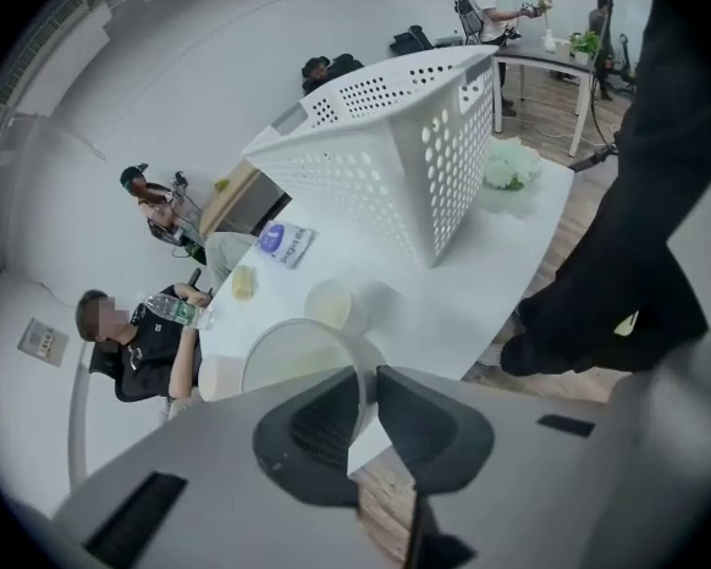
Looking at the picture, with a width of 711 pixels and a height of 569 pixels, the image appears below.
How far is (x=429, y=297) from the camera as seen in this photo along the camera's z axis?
9.18 inches

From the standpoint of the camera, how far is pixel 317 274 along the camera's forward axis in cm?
34.5

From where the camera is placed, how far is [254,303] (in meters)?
0.406

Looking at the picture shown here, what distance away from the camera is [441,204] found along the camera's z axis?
0.522ft

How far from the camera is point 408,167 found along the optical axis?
103 millimetres

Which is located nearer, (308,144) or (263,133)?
(308,144)

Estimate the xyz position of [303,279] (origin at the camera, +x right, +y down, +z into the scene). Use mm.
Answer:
(-102, -11, 357)

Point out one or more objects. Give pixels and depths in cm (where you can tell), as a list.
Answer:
- cup [288,355]
- white table [456,296]: 21.6 cm

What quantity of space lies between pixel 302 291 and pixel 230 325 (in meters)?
0.256

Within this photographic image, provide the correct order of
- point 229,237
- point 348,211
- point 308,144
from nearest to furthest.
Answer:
point 308,144 < point 348,211 < point 229,237

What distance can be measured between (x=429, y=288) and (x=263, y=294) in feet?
1.157

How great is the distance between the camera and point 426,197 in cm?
13.4

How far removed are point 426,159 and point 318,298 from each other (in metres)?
0.195

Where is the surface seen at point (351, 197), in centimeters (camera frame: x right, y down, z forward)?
(-0.5, -8.9, 17.6)

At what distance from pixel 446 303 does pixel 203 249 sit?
7.030ft

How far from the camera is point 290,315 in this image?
33.9 cm

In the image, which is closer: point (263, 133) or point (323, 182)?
point (323, 182)

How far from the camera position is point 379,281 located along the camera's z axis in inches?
10.95
